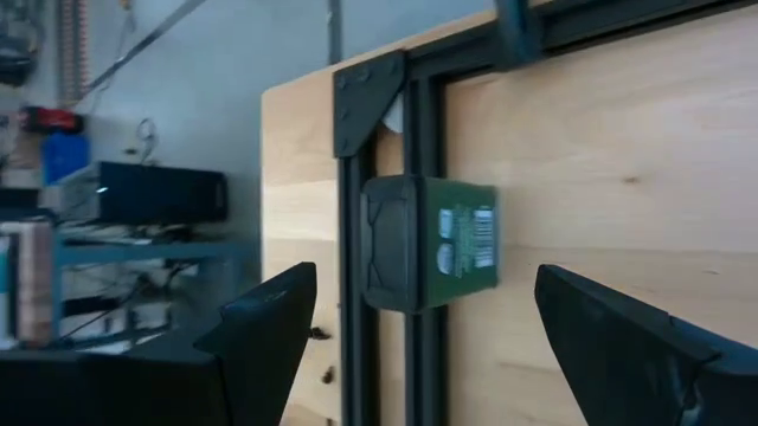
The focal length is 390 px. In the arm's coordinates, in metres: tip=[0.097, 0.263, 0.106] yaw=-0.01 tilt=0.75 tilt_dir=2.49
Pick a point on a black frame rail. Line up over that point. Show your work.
Black frame rail: at (422, 82)
Where the gripper would land: (535, 265)
Gap right in the picture ≈ -0.056 m
Gap up in the picture ≈ 0.108 m
Picture right, in the arm's axes = (cos(yaw), sin(yaw)) = (cos(-0.01), sin(-0.01)) = (1.000, -0.010)
Picture up, in the arm's axes = (-sin(yaw), cos(yaw)) = (0.010, 1.000)
Move = gap right × picture right + gap up × picture up = -0.056 × (1.000, -0.010) + 0.108 × (0.010, 1.000) = (-0.055, 0.109) m
Goal = tip + move = (0.097, 0.263) + (-0.055, 0.109) = (0.042, 0.372) m
Length of the move = √((-0.055)² + 0.109²) = 0.122 m
Already lined up (within 0.02 m)? 0.122 ≥ 0.02, so no
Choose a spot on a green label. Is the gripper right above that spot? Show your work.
Green label: at (429, 241)
Where the gripper would land: (535, 265)
Gap right in the picture ≈ -0.022 m
Gap up in the picture ≈ 0.013 m
Picture right, in the arm's axes = (cos(yaw), sin(yaw)) = (cos(-0.01), sin(-0.01)) = (1.000, -0.010)
Picture up, in the arm's axes = (-sin(yaw), cos(yaw)) = (0.010, 1.000)
Move = gap right × picture right + gap up × picture up = -0.022 × (1.000, -0.010) + 0.013 × (0.010, 1.000) = (-0.022, 0.013) m
Goal = tip + move = (0.097, 0.263) + (-0.022, 0.013) = (0.075, 0.276) m
Length of the move = √((-0.022)² + 0.013²) = 0.026 m
Lined up (within 0.02 m)? 0.026 ≥ 0.02, so no
